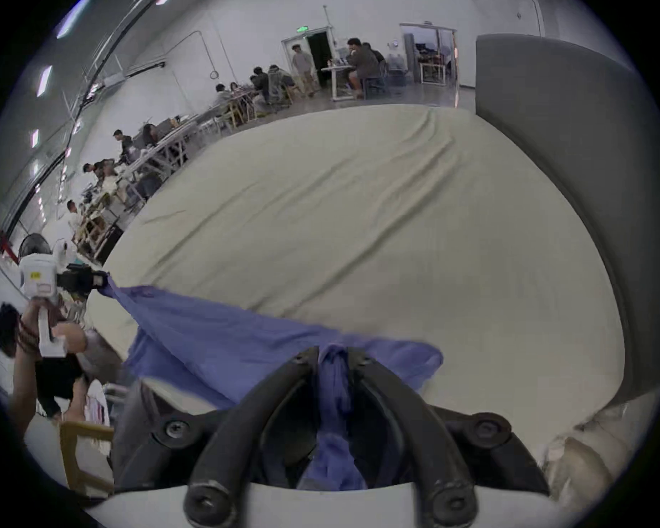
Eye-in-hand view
The image puts the spot at pixel (176, 337) at a depth of 28.0 cm.
Seen from the camera, the spot at pixel (412, 163) lies at a depth of 48.5 cm.
From where the picture was taken, the spot at pixel (321, 320) is about 29.3 cm away.
The image puts the spot at pixel (257, 190) at a depth of 55.2 cm.
Out of the spot at pixel (254, 108) and the spot at pixel (312, 296), closest to the camera is the spot at pixel (312, 296).
